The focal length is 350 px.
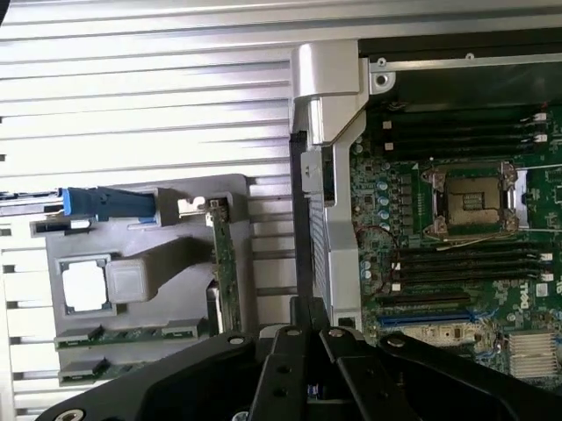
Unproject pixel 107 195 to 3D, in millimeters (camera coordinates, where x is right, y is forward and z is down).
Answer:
(-123, 245, -14)

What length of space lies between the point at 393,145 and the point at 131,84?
0.281m

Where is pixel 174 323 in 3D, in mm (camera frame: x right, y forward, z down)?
(-111, 360, 114)

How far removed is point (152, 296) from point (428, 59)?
22.4cm

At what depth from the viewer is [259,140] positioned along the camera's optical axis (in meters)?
0.368

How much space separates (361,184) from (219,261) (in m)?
0.159

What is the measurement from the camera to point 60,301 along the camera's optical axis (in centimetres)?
36.6

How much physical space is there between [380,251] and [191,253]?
195 millimetres

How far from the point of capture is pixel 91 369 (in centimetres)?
34.7

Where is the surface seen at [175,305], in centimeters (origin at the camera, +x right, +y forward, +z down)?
(-11.2, 36.8, 9.7)

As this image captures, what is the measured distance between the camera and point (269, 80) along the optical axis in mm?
363

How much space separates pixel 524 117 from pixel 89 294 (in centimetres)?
47.2

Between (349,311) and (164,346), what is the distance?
250 millimetres

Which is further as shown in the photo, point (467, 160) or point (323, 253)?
point (467, 160)

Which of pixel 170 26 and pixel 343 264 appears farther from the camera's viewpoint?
pixel 170 26

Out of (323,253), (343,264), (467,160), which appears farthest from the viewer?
(467,160)

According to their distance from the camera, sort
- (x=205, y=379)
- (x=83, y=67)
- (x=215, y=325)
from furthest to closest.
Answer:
(x=83, y=67) > (x=215, y=325) > (x=205, y=379)

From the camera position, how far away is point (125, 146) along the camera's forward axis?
1.215 feet

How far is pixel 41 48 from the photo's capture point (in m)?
0.367

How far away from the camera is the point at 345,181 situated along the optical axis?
0.693ft

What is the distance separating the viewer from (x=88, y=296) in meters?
0.353

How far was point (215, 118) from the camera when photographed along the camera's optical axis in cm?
36.7

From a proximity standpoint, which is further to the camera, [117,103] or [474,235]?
[117,103]
